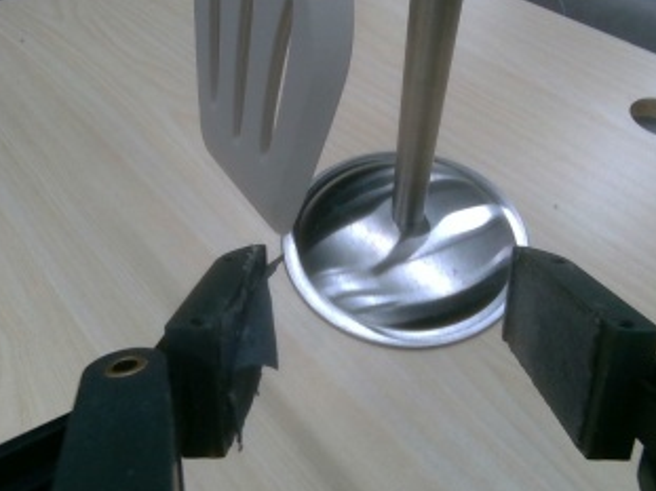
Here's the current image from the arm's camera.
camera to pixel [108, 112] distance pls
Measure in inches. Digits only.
13.9
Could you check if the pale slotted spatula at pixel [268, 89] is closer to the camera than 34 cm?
yes
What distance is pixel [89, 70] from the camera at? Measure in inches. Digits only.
15.1
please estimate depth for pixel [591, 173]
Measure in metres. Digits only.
0.308
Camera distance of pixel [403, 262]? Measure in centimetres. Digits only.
26.1
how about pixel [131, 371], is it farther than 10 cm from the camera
no
